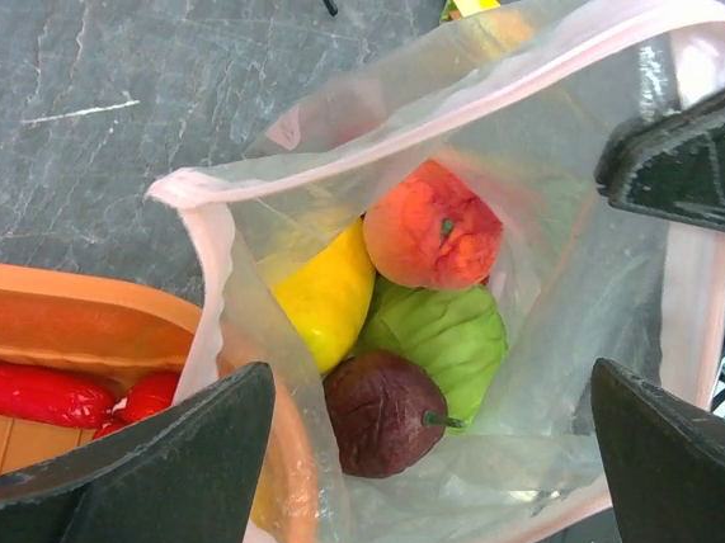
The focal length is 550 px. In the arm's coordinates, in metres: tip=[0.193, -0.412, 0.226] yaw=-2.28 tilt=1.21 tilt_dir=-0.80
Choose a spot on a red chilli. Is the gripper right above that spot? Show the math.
Red chilli: pixel (5, 391)
Going straight down, the gripper lands at: (388, 409)
Offset right in the picture: about -0.171 m
Offset up in the picture: about 0.013 m
Picture right, in the arm's axes = (cos(yaw), sin(yaw)) = (cos(-2.28), sin(-2.28)) = (-0.651, -0.759)
Picture up, in the arm's axes = (-sin(yaw), cos(yaw)) = (0.759, -0.651)
Move = offset right * picture right + offset up * picture up = -0.171 * (-0.651, -0.759) + 0.013 * (0.759, -0.651) = (0.121, 0.121) m
Target = tip + move = (0.193, -0.412) + (0.121, 0.121) = (0.314, -0.291) m
Distance to move = sqrt(0.121^2 + 0.121^2) = 0.171 m
Lined up (within 0.02 m)? 0.171 >= 0.02, so no
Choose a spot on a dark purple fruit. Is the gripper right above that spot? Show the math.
Dark purple fruit: pixel (380, 412)
Going straight down, the gripper lands at: (388, 409)
Offset right in the picture: about -0.003 m
Offset up in the picture: about -0.001 m
Picture right, in the arm's axes = (cos(yaw), sin(yaw)) = (cos(-2.28), sin(-2.28)) = (-0.651, -0.759)
Picture up, in the arm's axes = (-sin(yaw), cos(yaw)) = (0.759, -0.651)
Move = offset right * picture right + offset up * picture up = -0.003 * (-0.651, -0.759) + (-0.001) * (0.759, -0.651) = (0.001, 0.003) m
Target = tip + move = (0.193, -0.412) + (0.001, 0.003) = (0.194, -0.409) m
Distance to move = sqrt(0.001^2 + 0.003^2) = 0.003 m
Lined up (within 0.02 m)? 0.003 < 0.02, so yes
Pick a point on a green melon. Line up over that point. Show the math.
Green melon: pixel (445, 336)
Going straight down, the gripper lands at: (388, 409)
Offset right in the picture: about 0.028 m
Offset up in the picture: about 0.035 m
Picture right, in the arm's axes = (cos(yaw), sin(yaw)) = (cos(-2.28), sin(-2.28)) = (-0.651, -0.759)
Picture up, in the arm's axes = (-sin(yaw), cos(yaw)) = (0.759, -0.651)
Move = offset right * picture right + offset up * picture up = 0.028 * (-0.651, -0.759) + 0.035 * (0.759, -0.651) = (0.008, -0.044) m
Target = tip + move = (0.193, -0.412) + (0.008, -0.044) = (0.201, -0.456) m
Distance to move = sqrt(0.008^2 + (-0.044)^2) = 0.045 m
Lined up before the move (within 0.02 m)? 0.045 >= 0.02, so no
